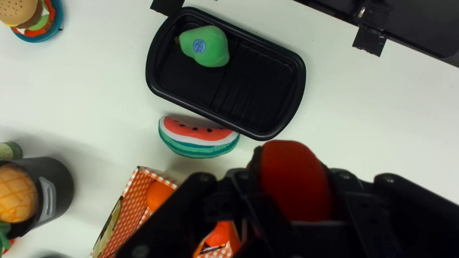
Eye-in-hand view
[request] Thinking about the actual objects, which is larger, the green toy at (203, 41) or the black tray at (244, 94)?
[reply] black tray
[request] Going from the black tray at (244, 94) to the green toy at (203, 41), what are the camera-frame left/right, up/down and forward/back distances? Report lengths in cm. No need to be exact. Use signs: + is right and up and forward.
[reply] -6, 7, -6
